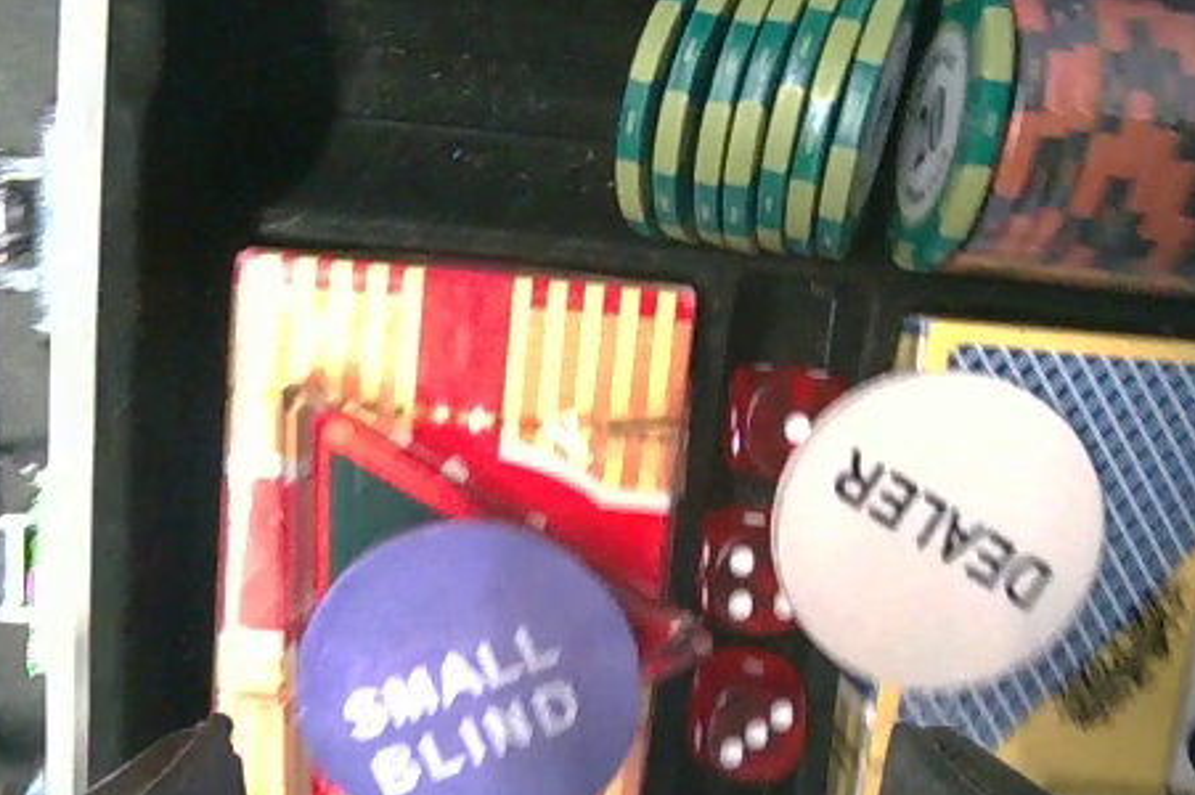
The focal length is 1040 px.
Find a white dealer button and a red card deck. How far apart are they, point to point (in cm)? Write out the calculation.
White dealer button: at (947, 526), depth: about 14.7 cm
Red card deck: at (451, 393), depth: about 14.8 cm
Gap across the image: about 7.3 cm
Depth gap = 14.8 - 14.7 = 0.1 cm
Total distance = sqrt(gap across the image^2 + depth gap^2) = sqrt(7.3^2 + 0.1^2) = 7.3 cm
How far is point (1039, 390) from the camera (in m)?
0.148
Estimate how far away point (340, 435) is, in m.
0.146
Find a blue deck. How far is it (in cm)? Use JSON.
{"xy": [1138, 579], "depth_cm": 15.2}
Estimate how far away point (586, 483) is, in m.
0.150
